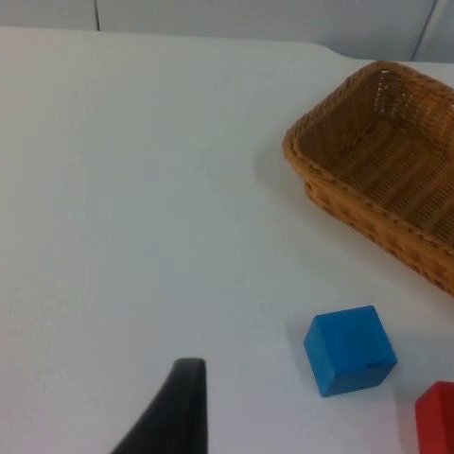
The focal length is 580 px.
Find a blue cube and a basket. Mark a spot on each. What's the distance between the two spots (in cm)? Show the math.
Blue cube: at (348, 349), depth ≈ 43.3 cm
Basket: at (410, 161), depth ≈ 60.4 cm
Offset in the image plane ≈ 19.1 cm
Depth offset = 60.4 − 43.3 = 17.1 cm
Straight-line distance = √(offset in the image plane² + depth offset²) = √(19.1² + 17.1²) = 25.6 cm
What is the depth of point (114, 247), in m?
0.53
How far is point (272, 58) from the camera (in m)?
0.70
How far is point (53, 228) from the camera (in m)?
0.53
